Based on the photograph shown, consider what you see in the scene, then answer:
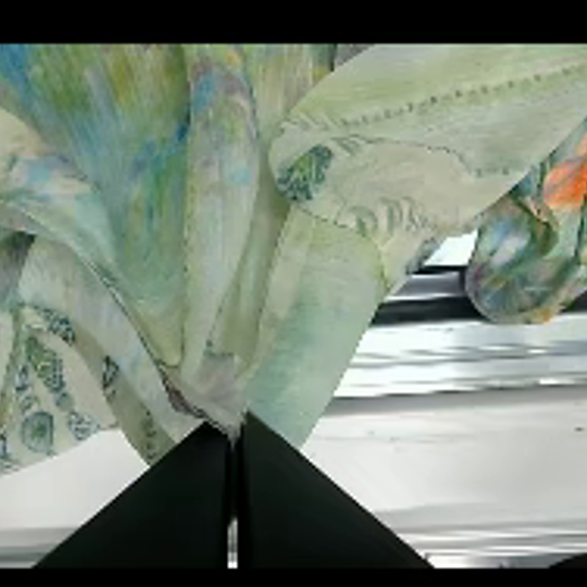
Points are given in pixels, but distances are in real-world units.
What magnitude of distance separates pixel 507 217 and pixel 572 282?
4.4cm

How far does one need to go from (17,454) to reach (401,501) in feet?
0.67

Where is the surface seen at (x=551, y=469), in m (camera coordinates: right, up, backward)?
(0.132, -0.091, -0.379)

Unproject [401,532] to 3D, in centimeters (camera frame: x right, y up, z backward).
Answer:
(5.9, -13.0, -38.9)

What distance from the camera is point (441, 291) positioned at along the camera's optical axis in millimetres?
345

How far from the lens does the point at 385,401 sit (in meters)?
0.36

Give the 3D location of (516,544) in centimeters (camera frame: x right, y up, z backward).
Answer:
(12.1, -13.7, -39.5)

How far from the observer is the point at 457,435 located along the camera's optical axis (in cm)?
37.0

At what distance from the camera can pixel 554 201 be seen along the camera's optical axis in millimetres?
321

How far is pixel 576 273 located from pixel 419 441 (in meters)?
0.11

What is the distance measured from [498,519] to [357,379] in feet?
0.38

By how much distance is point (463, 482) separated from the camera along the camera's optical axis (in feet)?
1.25

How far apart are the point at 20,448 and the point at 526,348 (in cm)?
25.8

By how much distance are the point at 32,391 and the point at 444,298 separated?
0.669 feet

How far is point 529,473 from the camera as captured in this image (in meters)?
0.38

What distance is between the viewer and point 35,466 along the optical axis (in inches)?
14.35

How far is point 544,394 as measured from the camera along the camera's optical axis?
1.196 ft

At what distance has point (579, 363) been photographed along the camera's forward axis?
0.36 meters
